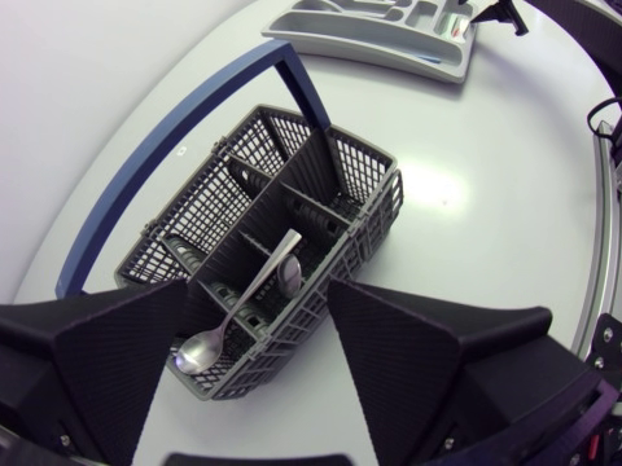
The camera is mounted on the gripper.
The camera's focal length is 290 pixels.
[INFO] camera depth of the drawer organizer @ [375, 52] (inches): 14.6
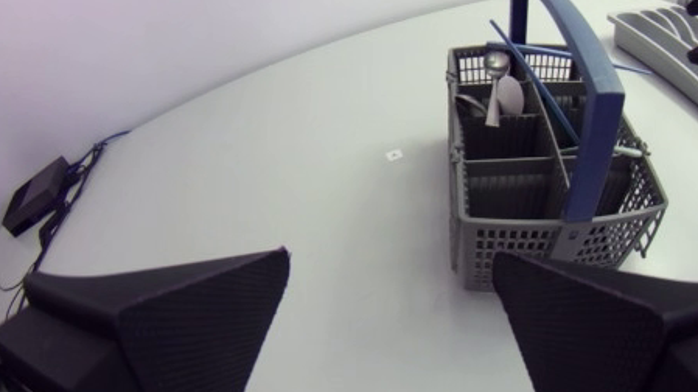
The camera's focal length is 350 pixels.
[INFO] camera depth of the basket @ [554, 181] (inches): 8.7
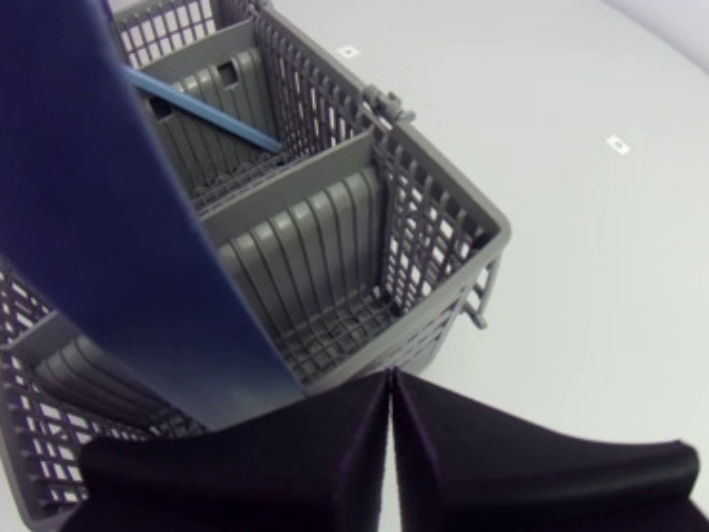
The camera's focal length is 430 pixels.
[INFO] camera depth of the point at [317, 4] (inches): 15.1
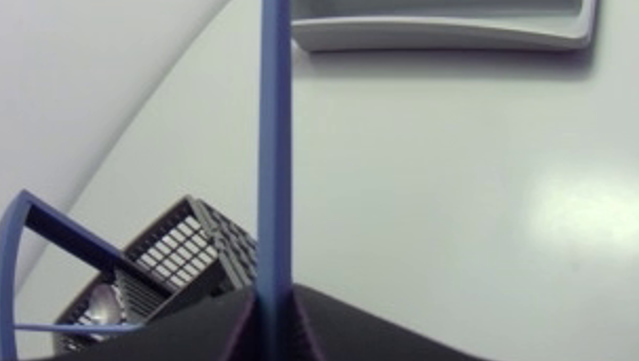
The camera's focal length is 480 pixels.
[INFO] camera depth of the point at [389, 87] (inches): 18.1
